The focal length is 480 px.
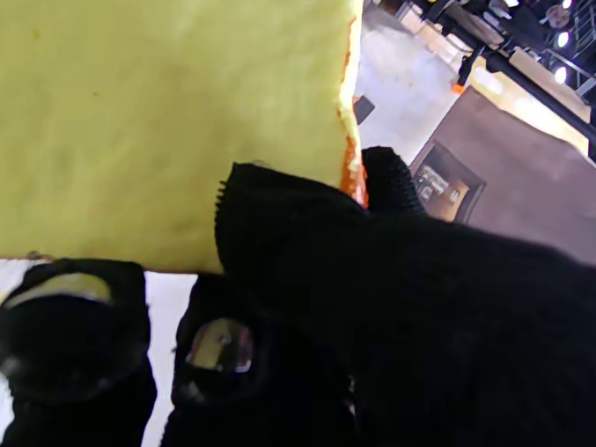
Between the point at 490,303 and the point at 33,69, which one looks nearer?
the point at 490,303

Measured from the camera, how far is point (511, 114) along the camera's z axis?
3.489ft

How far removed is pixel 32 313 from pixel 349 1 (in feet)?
0.282

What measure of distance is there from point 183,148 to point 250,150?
0.014m

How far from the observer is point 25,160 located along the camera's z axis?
103 mm

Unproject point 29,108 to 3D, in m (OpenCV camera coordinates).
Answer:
(-0.057, -0.025, 0.104)

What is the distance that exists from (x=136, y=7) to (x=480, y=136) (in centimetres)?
99.1

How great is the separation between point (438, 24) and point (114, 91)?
4.246 ft

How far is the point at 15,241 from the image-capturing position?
0.101 metres

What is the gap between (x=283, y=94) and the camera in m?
0.101

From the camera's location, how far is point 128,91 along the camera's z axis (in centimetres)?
10.4

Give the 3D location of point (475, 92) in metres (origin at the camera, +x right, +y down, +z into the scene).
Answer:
(0.399, -0.294, 1.051)

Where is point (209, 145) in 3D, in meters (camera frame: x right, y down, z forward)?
(-0.018, -0.016, 0.100)

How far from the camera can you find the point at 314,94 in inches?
3.97

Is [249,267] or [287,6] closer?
[249,267]

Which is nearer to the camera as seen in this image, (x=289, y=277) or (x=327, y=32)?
(x=289, y=277)

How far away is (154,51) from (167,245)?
1.68 inches

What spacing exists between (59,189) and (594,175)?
1.222 metres

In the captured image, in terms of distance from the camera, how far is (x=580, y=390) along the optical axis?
4.4 centimetres

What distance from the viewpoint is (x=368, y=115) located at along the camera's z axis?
35.38 inches

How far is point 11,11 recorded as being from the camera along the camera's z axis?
106 millimetres

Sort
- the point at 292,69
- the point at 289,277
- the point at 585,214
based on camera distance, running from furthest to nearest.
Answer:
the point at 585,214 → the point at 292,69 → the point at 289,277

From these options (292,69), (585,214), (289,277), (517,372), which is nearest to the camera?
(517,372)
